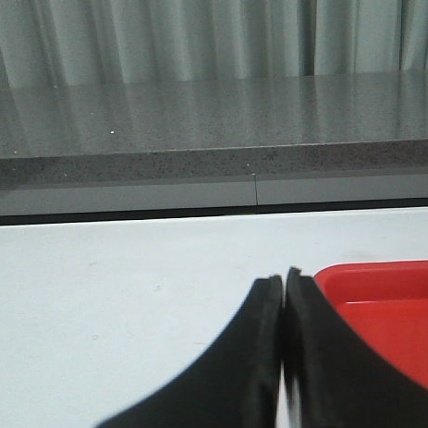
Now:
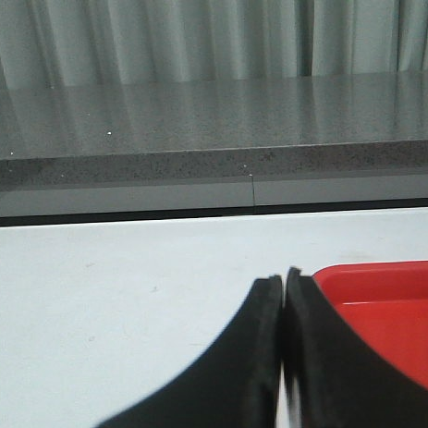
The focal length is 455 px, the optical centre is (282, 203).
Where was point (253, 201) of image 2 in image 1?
[256, 201]
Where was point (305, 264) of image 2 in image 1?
[306, 264]
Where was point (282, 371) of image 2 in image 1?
on the gripper
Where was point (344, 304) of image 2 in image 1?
[347, 303]
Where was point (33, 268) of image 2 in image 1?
[36, 267]
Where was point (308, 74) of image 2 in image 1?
[310, 73]
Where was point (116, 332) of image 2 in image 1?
[119, 330]
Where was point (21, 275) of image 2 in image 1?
[24, 273]
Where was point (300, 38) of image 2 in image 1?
[303, 37]
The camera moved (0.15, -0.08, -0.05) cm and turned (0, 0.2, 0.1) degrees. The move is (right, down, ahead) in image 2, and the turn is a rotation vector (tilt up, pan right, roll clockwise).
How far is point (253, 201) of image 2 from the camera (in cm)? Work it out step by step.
In image 1: (256, 201)
Lens distortion: small
With the camera's turn undone = (256, 201) rotated by (0, -0.2, -0.1) degrees = (254, 201)
Parallax in x = 254 − 253 = 1 px, too small to triangulate
Depth by eye ≈ 62.8 cm
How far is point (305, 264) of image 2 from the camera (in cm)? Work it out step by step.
In image 1: (306, 264)
Lens distortion: small
With the camera's turn undone = (306, 264) rotated by (0, -0.2, -0.1) degrees = (305, 264)
Parallax in x = 305 − 305 = 0 px, too small to triangulate
Depth by eye ≈ 50.6 cm
